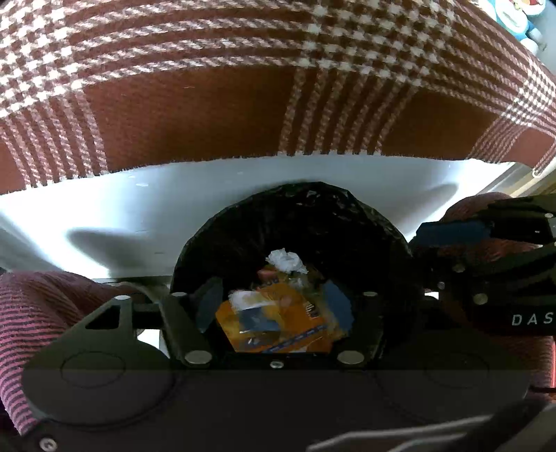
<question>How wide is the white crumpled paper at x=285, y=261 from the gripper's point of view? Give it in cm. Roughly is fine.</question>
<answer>3 centimetres</answer>
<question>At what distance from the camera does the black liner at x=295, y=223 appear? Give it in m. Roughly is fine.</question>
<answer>0.34 metres</answer>
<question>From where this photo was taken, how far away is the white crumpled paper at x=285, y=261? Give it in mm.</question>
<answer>362 millimetres</answer>
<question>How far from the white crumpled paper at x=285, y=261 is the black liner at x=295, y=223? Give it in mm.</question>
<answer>61 millimetres</answer>
